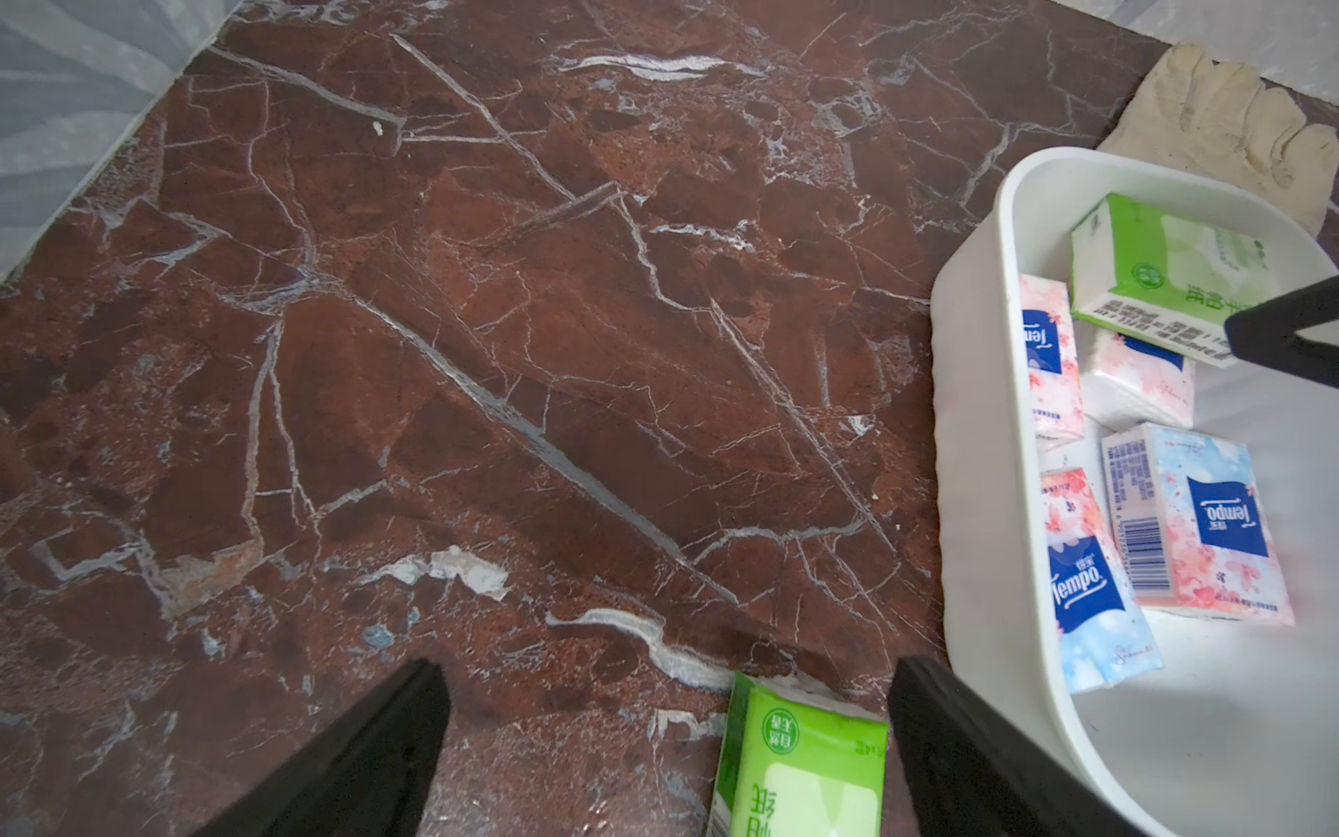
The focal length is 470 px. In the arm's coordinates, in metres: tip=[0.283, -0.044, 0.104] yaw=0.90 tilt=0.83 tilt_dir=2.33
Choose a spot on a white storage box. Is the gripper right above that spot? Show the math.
White storage box: at (1206, 745)
Spot straight below the gripper: (630, 639)
Gap right in the picture ~ 0.239 m
Gap up in the picture ~ -0.040 m
Picture right, in the arm's axes = (cos(yaw), sin(yaw)) = (cos(0.90), sin(0.90)) = (0.622, 0.783)
Picture up, in the arm's axes = (-sin(yaw), cos(yaw)) = (-0.783, 0.622)
Move = gap right * picture right + gap up * picture up = 0.239 * (0.622, 0.783) + (-0.040) * (-0.783, 0.622) = (0.180, 0.162) m
New position = tip + move = (0.283, -0.044) + (0.180, 0.162) = (0.463, 0.118) m
Distance to move = sqrt(0.180**2 + 0.162**2) = 0.242 m
Lined up (within 0.02 m)? 0.242 >= 0.02, so no
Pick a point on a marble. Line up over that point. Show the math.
Marble: at (467, 326)
Spot straight below the gripper: (630, 639)
Gap right in the picture ~ -0.077 m
Gap up in the picture ~ 0.125 m
Picture right, in the arm's axes = (cos(yaw), sin(yaw)) = (cos(0.90), sin(0.90)) = (0.622, 0.783)
Picture up, in the arm's axes = (-sin(yaw), cos(yaw)) = (-0.783, 0.622)
Move = gap right * picture right + gap up * picture up = -0.077 * (0.622, 0.783) + 0.125 * (-0.783, 0.622) = (-0.146, 0.017) m
New position = tip + move = (0.283, -0.044) + (-0.146, 0.017) = (0.137, -0.027) m
Distance to move = sqrt((-0.146)**2 + 0.017**2) = 0.147 m
Lined up before the move (within 0.02 m)? 0.147 >= 0.02, so no
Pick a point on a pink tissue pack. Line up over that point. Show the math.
Pink tissue pack: at (1043, 294)
Spot straight below the gripper: (630, 639)
Gap right in the picture ~ 0.190 m
Gap up in the picture ~ 0.140 m
Picture right, in the arm's axes = (cos(yaw), sin(yaw)) = (cos(0.90), sin(0.90)) = (0.622, 0.783)
Picture up, in the arm's axes = (-sin(yaw), cos(yaw)) = (-0.783, 0.622)
Move = gap right * picture right + gap up * picture up = 0.190 * (0.622, 0.783) + 0.140 * (-0.783, 0.622) = (0.009, 0.236) m
New position = tip + move = (0.283, -0.044) + (0.009, 0.236) = (0.292, 0.192) m
Distance to move = sqrt(0.009**2 + 0.236**2) = 0.236 m
Lined up before the move (within 0.02 m)? 0.236 >= 0.02, so no
